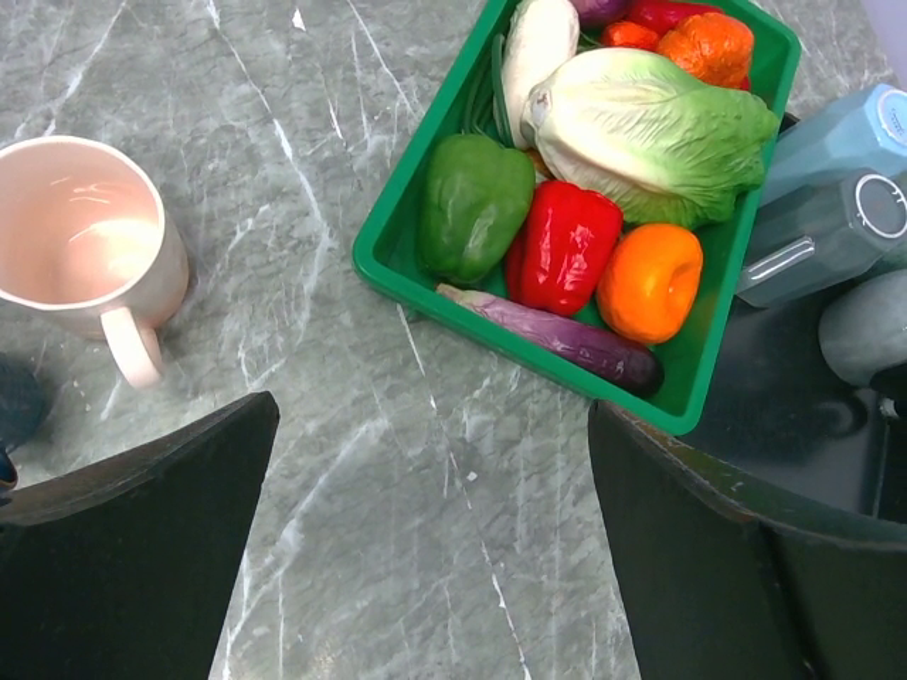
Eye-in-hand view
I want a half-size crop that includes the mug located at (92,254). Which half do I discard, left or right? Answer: Right.
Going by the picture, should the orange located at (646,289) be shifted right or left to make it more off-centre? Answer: Right.
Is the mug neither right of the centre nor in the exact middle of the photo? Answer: Yes.
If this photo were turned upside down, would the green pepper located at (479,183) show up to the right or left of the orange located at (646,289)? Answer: Right.
